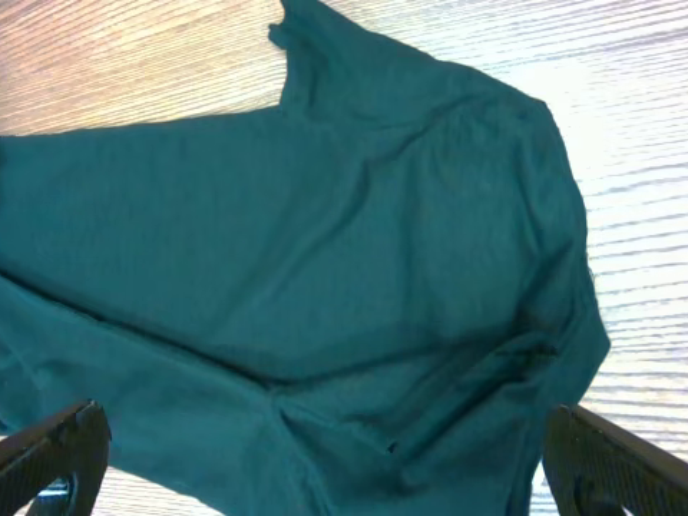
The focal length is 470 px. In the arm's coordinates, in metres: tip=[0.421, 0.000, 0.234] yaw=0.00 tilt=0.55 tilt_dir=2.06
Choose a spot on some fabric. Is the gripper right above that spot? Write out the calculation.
Fabric: at (285, 274)
Spot straight below the gripper: (420, 325)
Gap right in the image ≈ -0.101 m
Gap up in the image ≈ 0.035 m
Image right, in the arm's axes = (cos(yaw), sin(yaw)) = (cos(0.00), sin(0.00)) = (1.000, 0.000)
Image up, in the arm's axes = (-sin(yaw), cos(yaw)) = (0.000, 1.000)
Move = gap right · image right + gap up · image up = -0.101 · (1.000, 0.000) + 0.035 · (0.000, 1.000) = (-0.101, 0.035) m
New position = tip + move = (0.421, 0.000) + (-0.101, 0.035) = (0.320, 0.035) m
Distance to move = √((-0.101)² + 0.035²) = 0.107 m
Lined up (within 0.02 m)? 0.107 ≥ 0.02, so no
